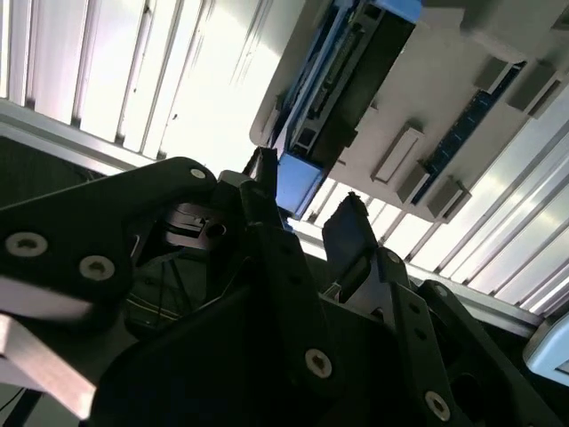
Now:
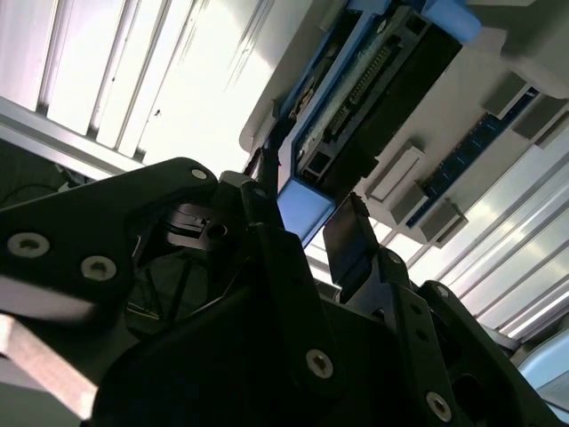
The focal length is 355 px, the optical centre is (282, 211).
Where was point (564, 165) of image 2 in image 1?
[565, 135]
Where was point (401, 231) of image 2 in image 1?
[408, 211]
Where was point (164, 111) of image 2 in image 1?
[181, 116]
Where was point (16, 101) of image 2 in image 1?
[53, 117]
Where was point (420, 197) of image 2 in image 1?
[421, 175]
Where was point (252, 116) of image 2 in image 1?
[259, 112]
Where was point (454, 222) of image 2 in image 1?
[458, 198]
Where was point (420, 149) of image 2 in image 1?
[419, 130]
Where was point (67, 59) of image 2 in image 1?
[94, 76]
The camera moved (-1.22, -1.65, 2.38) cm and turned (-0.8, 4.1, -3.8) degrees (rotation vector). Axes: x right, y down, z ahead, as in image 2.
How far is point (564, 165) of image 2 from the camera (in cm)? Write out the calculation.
In image 1: (565, 135)
Lens distortion: small
Without the rotation = (565, 135) rotated by (0.8, -4.1, 3.8) degrees = (531, 151)
Disparity in x = 531 - 564 = -33 px
Pixels from centre = 531 - 282 = 249 px
Depth = (focal length × move right - pixels from centre × move ahead) / disparity = (355 × (-1.22) - 249 × 2.38) / (-33) = (-433.1 - 592.62) / (-33) = -1025.72 / (-33) = 31.1 cm
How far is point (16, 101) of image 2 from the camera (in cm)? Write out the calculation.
In image 1: (53, 117)
Lens distortion: small
Without the rotation = (53, 117) rotated by (0.8, -4.1, 3.8) degrees = (22, 90)
Disparity in y = 90 - 101 = -11 px
Pixels from centre = 90 - 211 = -121 px
Depth = (focal length × move down - pixels from centre × move ahead) / disparity = (355 × (-1.65) - (-121) × 2.38) / (-11) = (-585.75 - (-287.98)) / (-11) = -297.77 / (-11) = 27.1 cm
